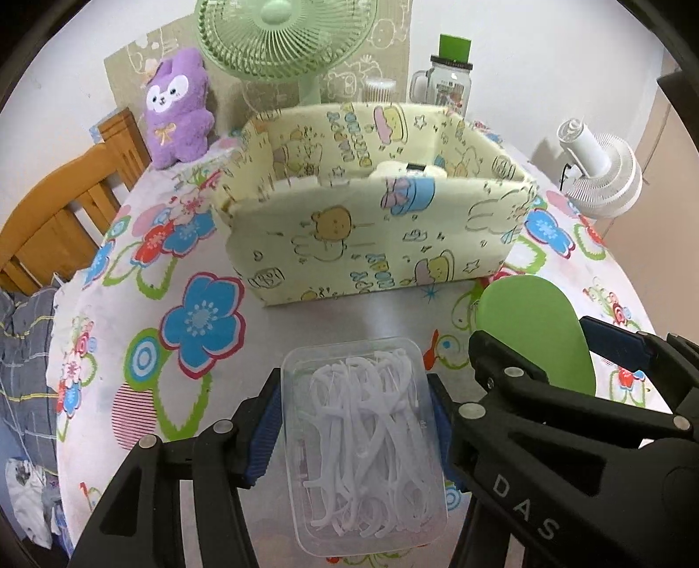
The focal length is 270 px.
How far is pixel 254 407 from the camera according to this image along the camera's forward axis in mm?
81

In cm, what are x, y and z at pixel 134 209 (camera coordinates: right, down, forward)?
(-33.2, -12.4, 30.9)

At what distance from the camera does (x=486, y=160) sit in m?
0.179

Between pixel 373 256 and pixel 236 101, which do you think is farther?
pixel 236 101

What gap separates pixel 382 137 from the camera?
0.240 meters

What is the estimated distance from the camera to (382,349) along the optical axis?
11.5 centimetres

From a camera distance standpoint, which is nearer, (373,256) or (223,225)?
(223,225)

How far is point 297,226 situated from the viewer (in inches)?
5.22

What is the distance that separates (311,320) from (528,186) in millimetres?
175

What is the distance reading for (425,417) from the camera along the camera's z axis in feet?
0.302

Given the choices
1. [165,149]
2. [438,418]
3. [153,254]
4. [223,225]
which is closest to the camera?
[438,418]

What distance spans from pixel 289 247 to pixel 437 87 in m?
0.410

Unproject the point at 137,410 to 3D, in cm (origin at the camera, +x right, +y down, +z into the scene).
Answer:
(-17.0, 9.5, 14.7)

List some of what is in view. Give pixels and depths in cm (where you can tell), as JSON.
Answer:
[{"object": "purple plush toy", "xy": [176, 108], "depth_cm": 30.3}, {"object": "pale yellow cartoon-print storage box", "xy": [367, 243], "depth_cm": 15.2}, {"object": "wooden chair", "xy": [51, 217]}, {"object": "green fan", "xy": [284, 37]}]

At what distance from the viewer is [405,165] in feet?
0.805

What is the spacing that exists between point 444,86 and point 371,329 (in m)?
0.417

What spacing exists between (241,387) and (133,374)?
0.359 feet

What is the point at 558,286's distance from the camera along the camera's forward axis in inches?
8.17
